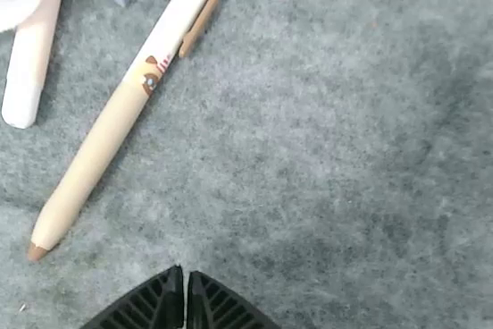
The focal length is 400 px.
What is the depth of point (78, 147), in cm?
15.5
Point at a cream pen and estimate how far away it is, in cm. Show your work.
Pixel: (113, 125)
Endpoints: (98, 116), (127, 134)
Size in pixels = √((127 − 98)² + (134 − 116)²) = 34 px
True size ≈ 1.2 cm
Distance = focal length × true size ÷ size in pixels = 400 × 1.2 ÷ 34 = 14.1 cm
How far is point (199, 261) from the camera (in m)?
0.15
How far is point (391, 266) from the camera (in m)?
0.14
